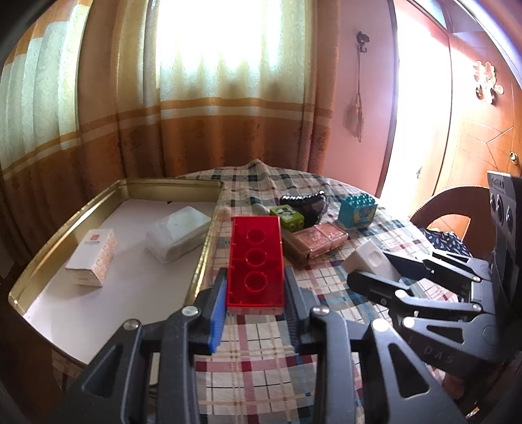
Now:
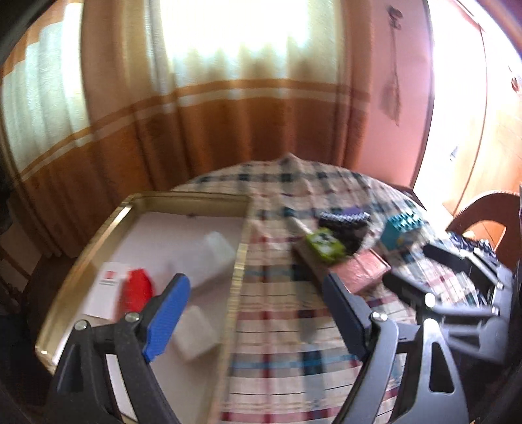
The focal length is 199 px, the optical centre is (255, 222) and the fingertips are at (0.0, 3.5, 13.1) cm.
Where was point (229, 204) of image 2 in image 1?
[204, 190]
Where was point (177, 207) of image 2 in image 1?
[157, 195]
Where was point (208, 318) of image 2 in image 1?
[181, 275]
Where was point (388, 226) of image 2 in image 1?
[343, 205]
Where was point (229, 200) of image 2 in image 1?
[204, 186]
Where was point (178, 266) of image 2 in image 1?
[158, 233]
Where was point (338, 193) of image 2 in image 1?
[299, 188]
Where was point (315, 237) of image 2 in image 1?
[278, 210]
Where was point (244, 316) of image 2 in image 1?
[216, 273]
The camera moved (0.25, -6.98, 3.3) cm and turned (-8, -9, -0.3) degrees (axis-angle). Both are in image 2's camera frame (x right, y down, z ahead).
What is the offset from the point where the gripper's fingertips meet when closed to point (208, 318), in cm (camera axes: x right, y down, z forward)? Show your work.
In image 1: (181, 275)
Lens distortion: too large to triangulate
Depth by eye ≈ 17.4 cm
Right of the camera ≈ -4.5 cm
Down from the camera ≈ 9.3 cm
From the fingertips = (right, down, depth) - fingertips = (-4.5, 9.3, 17.4) - (0.0, 3.5, 13.1) = (-4.5, 5.8, 4.3) cm
Between the fingers? no
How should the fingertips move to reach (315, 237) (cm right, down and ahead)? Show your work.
In image 1: (278, 210)
Lens distortion: small
With the camera's turn undone = (278, 210) rotated by (8, 9, 0.3) degrees = (311, 181)
Shift in y = 181 - 237 = -56 px
Pixels from centre = 181 - 222 = -41 px
Depth = (focal length · move down - pixels from centre · move ahead) / shift = (199 · (-6.98) - (-41) · 3.3) / (-56) = (-1389.02 - (-135.3)) / (-56) = -1253.72 / (-56) = 22.4 cm
Right of the camera ≈ 7.0 cm
Down from the camera ≈ 1.7 cm
From the fingertips = (right, down, depth) - fingertips = (7.0, 1.7, 22.4) - (0.0, 3.5, 13.1) = (7.0, -1.8, 9.3) cm
Between the fingers? no
